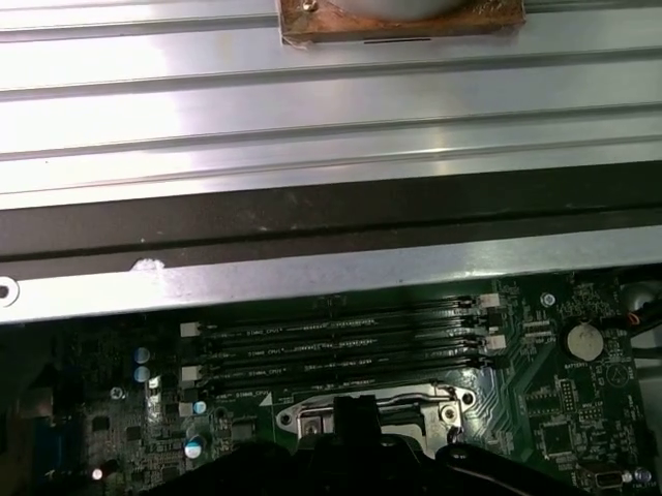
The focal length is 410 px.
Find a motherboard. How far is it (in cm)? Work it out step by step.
Position in the image: (515, 366)
Edge pixels: (59, 385), (637, 384)
Size in pixels = √((637 - 59)² + (385 - 384)²) = 578 px
True size ≈ 29.8 cm
Distance = focal length × true size / size in pixels = 410 × 29.8 / 578 = 21.1 cm
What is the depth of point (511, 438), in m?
0.213
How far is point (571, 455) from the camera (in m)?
0.213
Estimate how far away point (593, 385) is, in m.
0.220
